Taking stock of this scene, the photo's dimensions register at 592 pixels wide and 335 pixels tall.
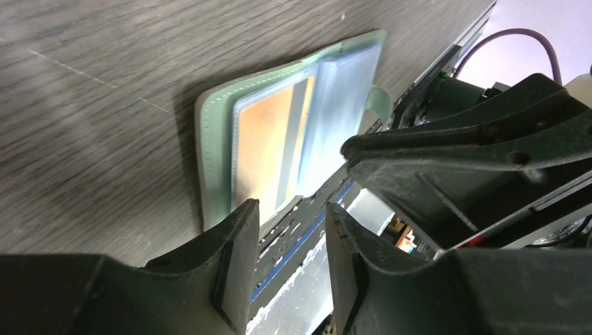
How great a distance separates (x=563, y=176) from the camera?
0.141m

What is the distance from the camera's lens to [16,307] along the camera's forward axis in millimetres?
30

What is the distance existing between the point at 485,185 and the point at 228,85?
14.0 centimetres

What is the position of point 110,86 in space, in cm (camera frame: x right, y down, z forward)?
(-5.1, -2.3, 8.2)

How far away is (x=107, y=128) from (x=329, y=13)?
11.5cm

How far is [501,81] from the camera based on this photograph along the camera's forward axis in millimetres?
614

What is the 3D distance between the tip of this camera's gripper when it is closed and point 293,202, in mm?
78

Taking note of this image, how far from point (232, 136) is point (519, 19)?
0.659m

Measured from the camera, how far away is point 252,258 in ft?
0.407

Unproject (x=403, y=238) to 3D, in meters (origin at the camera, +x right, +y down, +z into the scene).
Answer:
(1.047, 0.666, 2.915)

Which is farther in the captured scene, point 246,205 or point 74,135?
point 246,205

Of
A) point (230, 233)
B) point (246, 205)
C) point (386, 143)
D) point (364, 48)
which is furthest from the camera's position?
point (364, 48)

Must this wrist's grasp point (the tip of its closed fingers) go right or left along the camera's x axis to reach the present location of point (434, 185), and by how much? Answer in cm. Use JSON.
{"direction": "right", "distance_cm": 7.5}

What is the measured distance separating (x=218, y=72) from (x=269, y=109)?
2.9 cm

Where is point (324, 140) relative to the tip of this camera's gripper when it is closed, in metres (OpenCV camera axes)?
(0.021, -0.036, 0.044)

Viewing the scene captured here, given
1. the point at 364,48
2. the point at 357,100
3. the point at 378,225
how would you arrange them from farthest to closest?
the point at 378,225, the point at 357,100, the point at 364,48

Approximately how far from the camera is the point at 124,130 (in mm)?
91

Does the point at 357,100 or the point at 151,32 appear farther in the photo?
the point at 357,100

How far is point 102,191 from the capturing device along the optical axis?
0.310 feet

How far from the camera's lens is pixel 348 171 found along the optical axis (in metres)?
0.153

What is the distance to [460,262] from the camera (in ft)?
0.109

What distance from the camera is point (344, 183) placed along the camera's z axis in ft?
1.030

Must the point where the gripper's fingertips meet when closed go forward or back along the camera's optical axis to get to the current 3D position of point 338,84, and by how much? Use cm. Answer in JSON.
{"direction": "forward", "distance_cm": 2.1}

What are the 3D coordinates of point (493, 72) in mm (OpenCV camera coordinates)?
(408, -200, 617)

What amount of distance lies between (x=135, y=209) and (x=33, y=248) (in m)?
0.030

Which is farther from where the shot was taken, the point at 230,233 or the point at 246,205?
the point at 246,205

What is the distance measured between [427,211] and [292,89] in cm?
10.5
